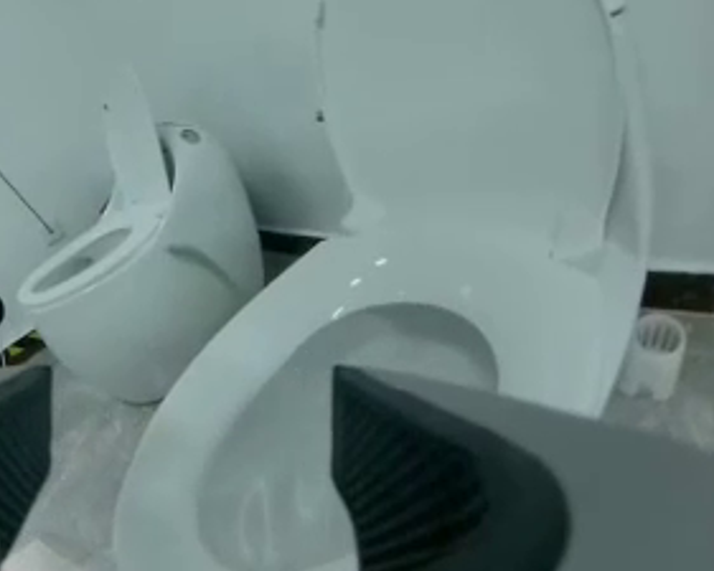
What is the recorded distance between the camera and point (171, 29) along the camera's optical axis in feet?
2.89

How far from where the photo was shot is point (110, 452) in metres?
0.81

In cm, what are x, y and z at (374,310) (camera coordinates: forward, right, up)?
(46.6, 2.0, -2.9)

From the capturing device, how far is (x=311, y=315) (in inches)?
17.65

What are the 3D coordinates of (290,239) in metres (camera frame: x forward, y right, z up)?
(1.291, -0.213, 0.149)

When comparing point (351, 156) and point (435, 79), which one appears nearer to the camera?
point (435, 79)

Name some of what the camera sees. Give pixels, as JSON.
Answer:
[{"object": "seat ring", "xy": [237, 404]}]

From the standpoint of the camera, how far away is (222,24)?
0.81 meters

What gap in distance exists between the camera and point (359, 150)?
0.51 metres

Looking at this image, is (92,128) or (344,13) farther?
(92,128)

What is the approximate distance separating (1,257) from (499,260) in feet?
5.04

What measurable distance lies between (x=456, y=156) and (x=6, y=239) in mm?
1482

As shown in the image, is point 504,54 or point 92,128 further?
point 92,128

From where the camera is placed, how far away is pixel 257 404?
0.39 metres

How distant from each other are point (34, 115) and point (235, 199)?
0.95 metres

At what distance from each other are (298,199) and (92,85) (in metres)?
0.97

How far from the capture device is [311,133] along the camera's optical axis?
94.6 centimetres

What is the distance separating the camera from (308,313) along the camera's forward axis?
1.473 ft
